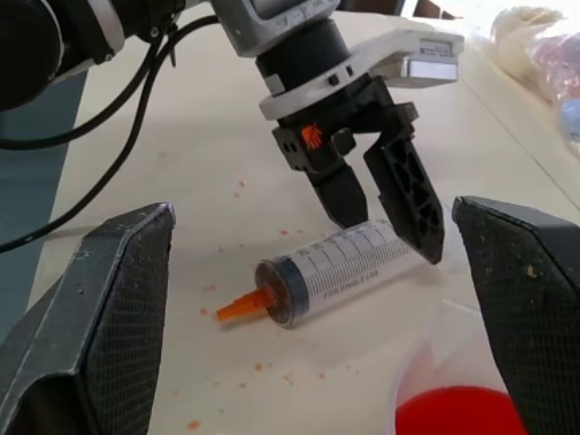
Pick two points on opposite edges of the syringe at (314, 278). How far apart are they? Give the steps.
Physical span ≈ 3.5 cm
Opposite edges: (301, 248), (328, 307)
Span in the image = √((328 − 301)² + (307 − 248)²) = 65 px
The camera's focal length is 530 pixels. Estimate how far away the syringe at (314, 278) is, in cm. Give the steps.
Distance = focal length × physical span ÷ span in the image = 530 × 3.5 ÷ 65 = 28.5 cm
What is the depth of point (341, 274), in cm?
28.9
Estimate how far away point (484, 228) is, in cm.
9.2
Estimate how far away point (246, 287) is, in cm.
29.6
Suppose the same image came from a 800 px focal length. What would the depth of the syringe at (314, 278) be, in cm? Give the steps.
Distance = focal length × physical span ÷ span in the image = 800 × 3.5 ÷ 65 = 43.1 cm
